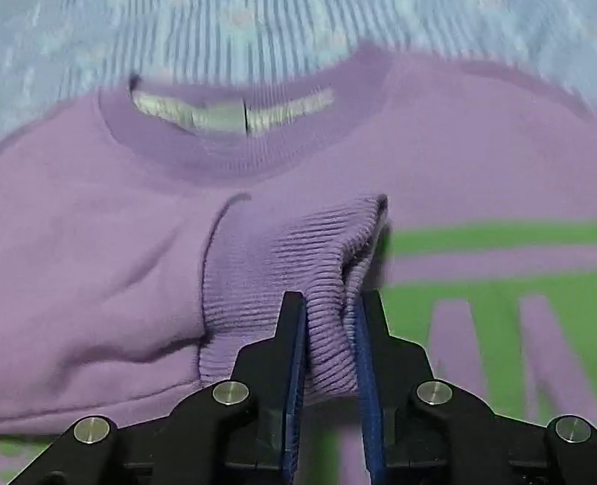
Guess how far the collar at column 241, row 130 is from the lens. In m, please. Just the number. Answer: 0.196
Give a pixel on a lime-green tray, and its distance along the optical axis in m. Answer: Not visible
